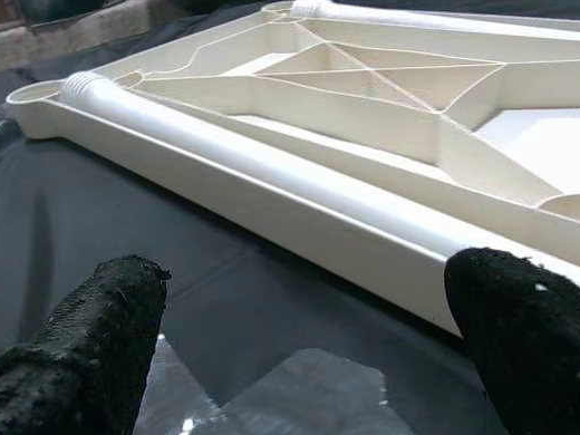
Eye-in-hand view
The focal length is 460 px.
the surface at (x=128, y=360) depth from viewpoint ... 3 inches
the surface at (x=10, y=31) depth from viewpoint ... 34 inches
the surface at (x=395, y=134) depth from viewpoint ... 11 inches
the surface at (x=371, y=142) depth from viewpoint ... 12 inches
